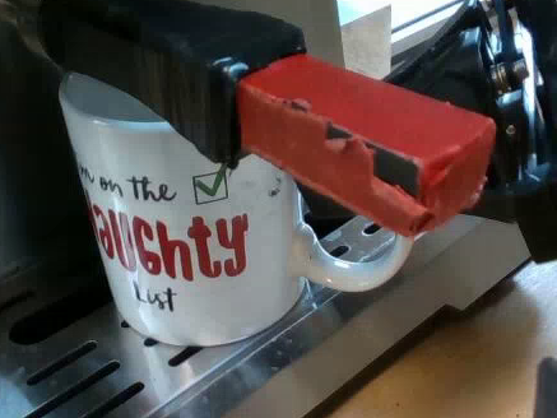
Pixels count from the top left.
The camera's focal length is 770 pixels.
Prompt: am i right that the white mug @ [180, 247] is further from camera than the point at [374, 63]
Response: nope

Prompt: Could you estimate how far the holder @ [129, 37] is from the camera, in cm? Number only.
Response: 17

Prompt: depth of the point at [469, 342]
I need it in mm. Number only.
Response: 363

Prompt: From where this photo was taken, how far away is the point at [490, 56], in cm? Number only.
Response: 22

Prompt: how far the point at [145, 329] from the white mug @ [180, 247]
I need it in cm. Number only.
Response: 5

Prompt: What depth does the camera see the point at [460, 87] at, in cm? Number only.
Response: 23

